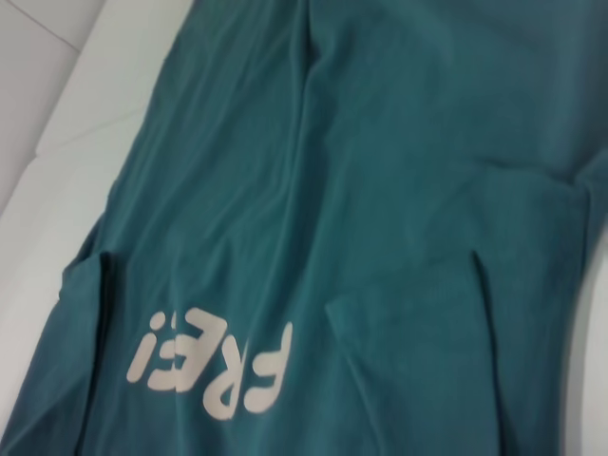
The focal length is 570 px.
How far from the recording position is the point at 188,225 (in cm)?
44.7

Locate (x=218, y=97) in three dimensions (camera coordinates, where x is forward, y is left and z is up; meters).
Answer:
(0.517, 0.082, 0.119)

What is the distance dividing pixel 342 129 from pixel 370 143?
0.031 metres

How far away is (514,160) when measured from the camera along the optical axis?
26.6 cm

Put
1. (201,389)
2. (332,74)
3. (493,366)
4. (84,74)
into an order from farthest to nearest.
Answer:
(84,74) → (332,74) → (201,389) → (493,366)

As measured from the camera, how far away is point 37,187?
2.545ft

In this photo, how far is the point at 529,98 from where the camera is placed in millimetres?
276

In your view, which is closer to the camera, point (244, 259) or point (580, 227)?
point (580, 227)

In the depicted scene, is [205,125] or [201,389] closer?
[201,389]

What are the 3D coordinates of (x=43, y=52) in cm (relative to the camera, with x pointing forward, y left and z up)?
(90.2, 41.3, 27.6)

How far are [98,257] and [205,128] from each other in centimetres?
14.2

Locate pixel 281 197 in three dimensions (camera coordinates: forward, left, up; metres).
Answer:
(0.380, 0.019, 0.022)

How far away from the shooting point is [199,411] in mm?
331

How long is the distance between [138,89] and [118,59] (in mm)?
136

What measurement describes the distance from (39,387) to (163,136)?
24.3 cm

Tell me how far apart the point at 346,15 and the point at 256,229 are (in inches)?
6.81

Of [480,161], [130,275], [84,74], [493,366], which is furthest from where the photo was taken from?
[84,74]

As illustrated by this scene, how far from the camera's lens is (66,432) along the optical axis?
1.382ft

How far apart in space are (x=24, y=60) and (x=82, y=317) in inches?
22.91

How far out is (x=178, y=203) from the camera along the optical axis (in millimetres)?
472

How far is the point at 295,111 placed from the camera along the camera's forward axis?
40.9 cm

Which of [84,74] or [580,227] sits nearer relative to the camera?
[580,227]

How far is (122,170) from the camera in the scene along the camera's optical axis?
588 millimetres
